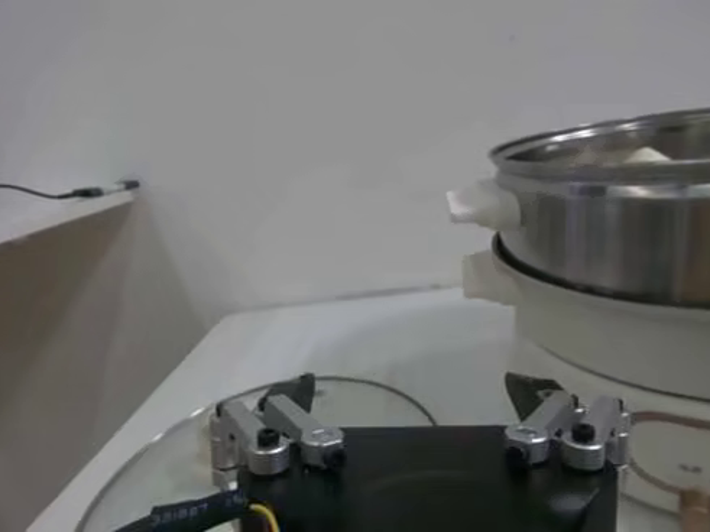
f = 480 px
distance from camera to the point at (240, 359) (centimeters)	60
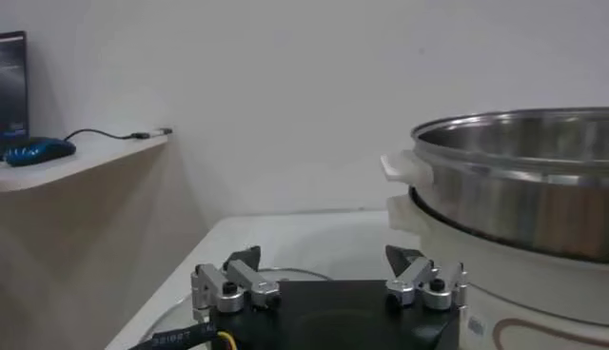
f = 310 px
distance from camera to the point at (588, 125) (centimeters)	39
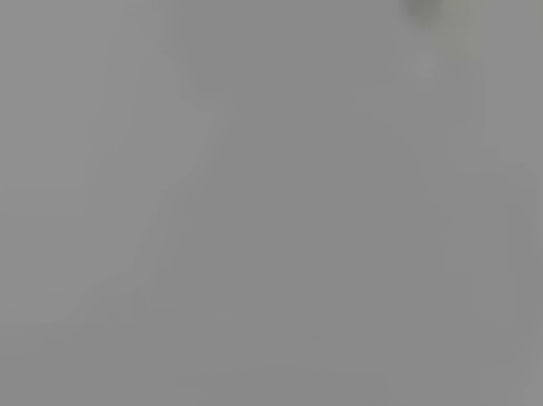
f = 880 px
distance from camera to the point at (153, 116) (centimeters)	57
